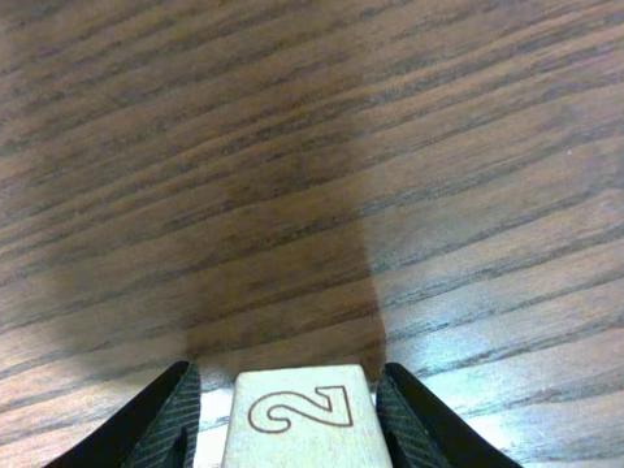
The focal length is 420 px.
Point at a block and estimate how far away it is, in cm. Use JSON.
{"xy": [302, 420], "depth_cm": 7.5}
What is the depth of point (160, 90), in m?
0.082
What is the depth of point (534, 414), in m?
0.102
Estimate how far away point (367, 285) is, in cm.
9.3
